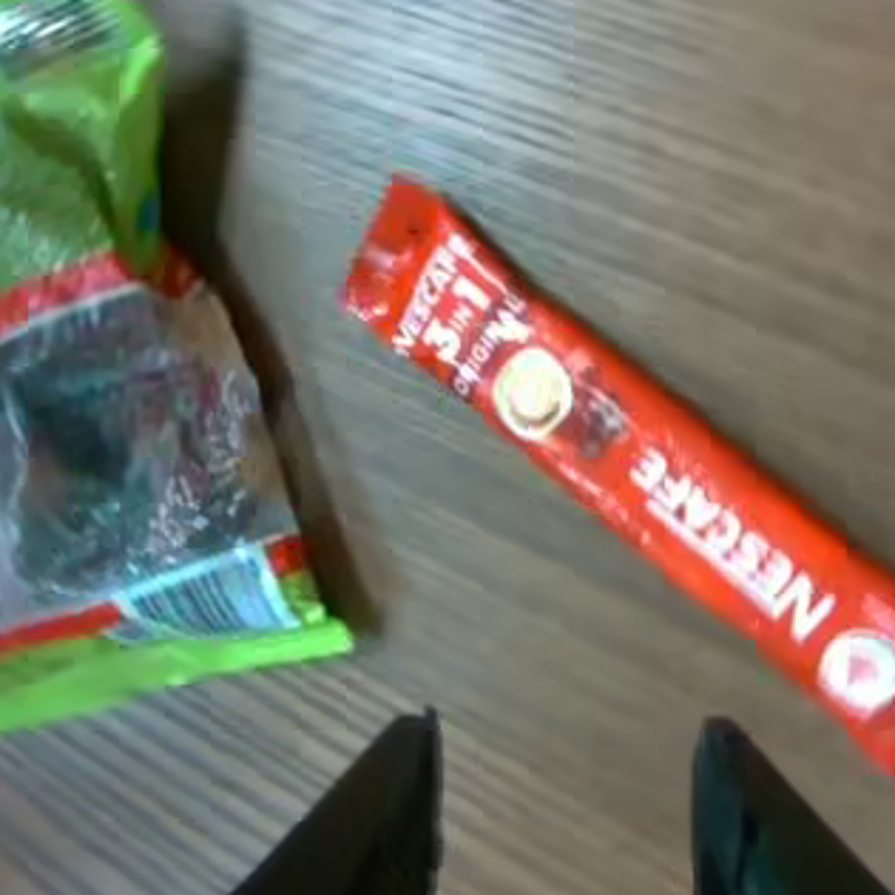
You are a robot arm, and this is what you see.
Q1. Does nudging the printed barcode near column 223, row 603 toward the left edge of the picture mean closing in on the green snack packet near column 83, row 532 sideways?
A1. Yes.

Q2. Would 'it's to the right of the printed barcode' be a correct hint for locating the green snack packet near column 83, row 532 in this photo?
A2. No.

